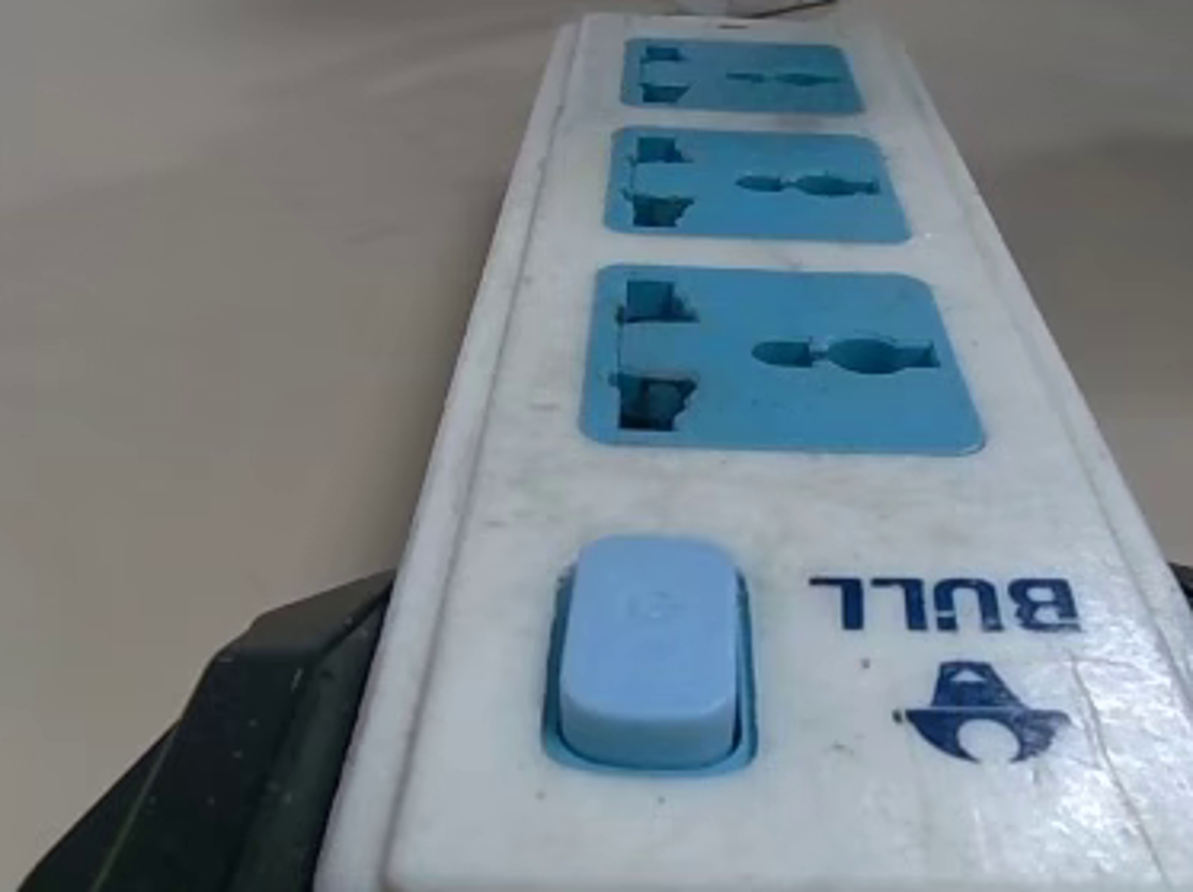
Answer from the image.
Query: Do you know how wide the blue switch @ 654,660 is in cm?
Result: 1.1 centimetres.
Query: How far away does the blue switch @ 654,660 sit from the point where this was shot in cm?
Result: 7.6 centimetres.
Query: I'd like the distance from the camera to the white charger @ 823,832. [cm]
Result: 7.1 centimetres.
